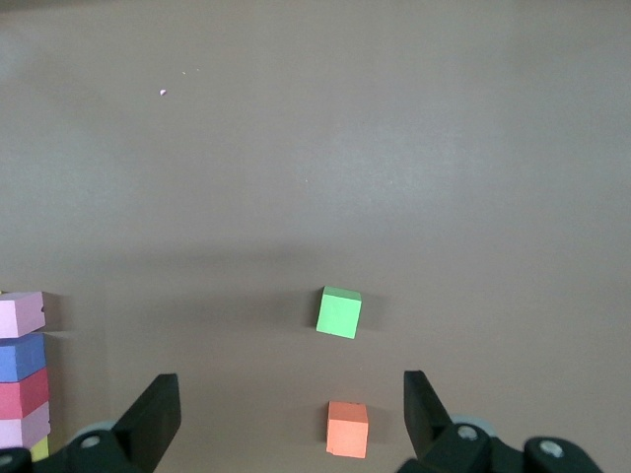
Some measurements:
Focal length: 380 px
Q: How far is the green cube near (339, 311) displaced sideways from the gripper fingers? Tell me briefly.
A: For the green cube near (339, 311): 4.8 cm to the right.
Q: Along the approach direction, how far must the gripper still advance to reach the green cube near (339, 311)? Tell me briefly.
A: Around 40.9 cm to go.
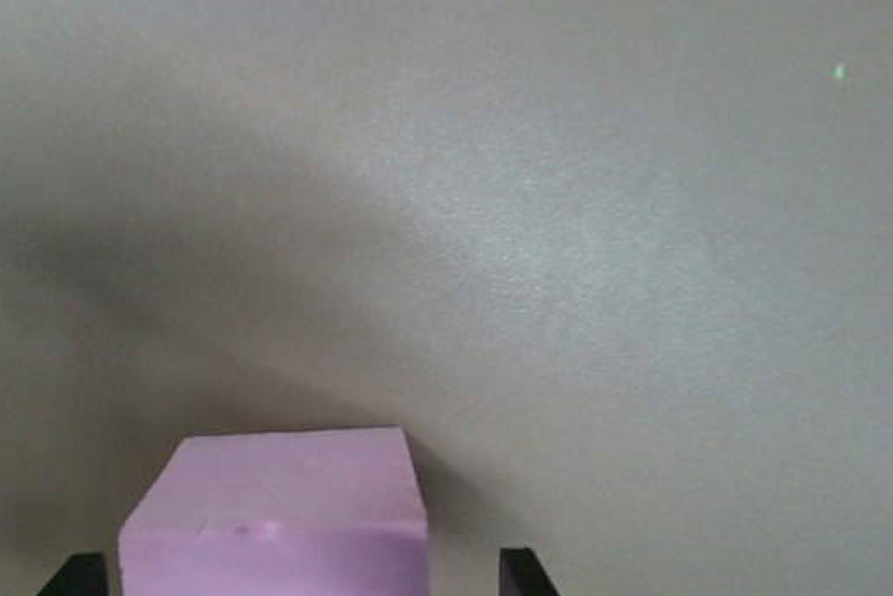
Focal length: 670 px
Q: How far is the pink block near (275, 589) displaced sideways from the gripper fingers? Tell me briefly.
A: For the pink block near (275, 589): 0.4 cm to the left.
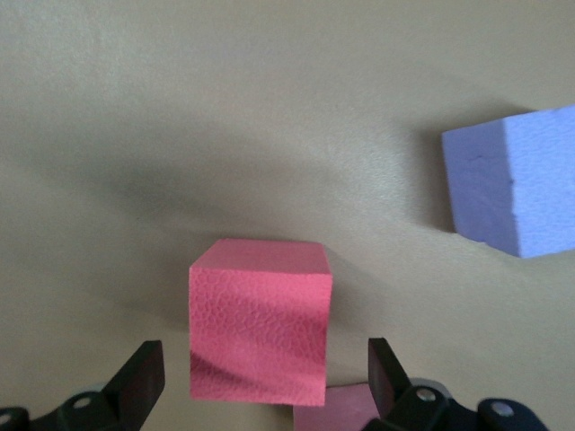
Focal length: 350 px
Q: How far is the pink block near (337, 409) displaced sideways from the gripper fingers? Tell me briefly.
A: For the pink block near (337, 409): 3.7 cm to the right.
